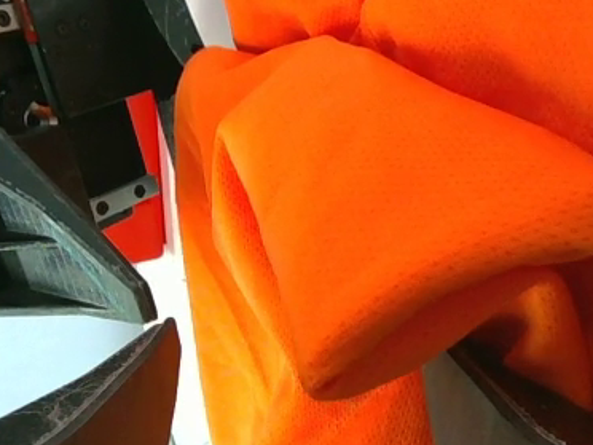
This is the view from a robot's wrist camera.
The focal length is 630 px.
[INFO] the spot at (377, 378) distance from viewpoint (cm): 10.0
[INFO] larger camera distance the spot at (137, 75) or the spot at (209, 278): spot at (137, 75)
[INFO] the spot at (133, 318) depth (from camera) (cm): 17.6
